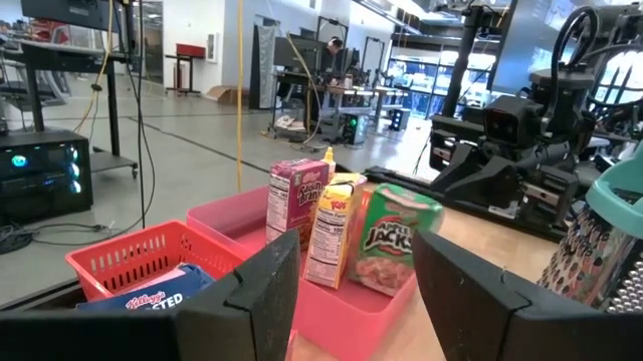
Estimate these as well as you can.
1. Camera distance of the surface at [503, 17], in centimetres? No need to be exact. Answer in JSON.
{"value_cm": 97}
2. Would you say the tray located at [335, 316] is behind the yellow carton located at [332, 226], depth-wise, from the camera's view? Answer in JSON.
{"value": false}
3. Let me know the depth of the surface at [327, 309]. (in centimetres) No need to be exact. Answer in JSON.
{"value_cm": 28}
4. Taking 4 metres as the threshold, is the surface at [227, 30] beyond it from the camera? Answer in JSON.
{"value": true}
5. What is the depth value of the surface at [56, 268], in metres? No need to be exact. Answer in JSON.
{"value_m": 1.53}
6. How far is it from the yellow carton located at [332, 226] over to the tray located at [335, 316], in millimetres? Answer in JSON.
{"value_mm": 97}
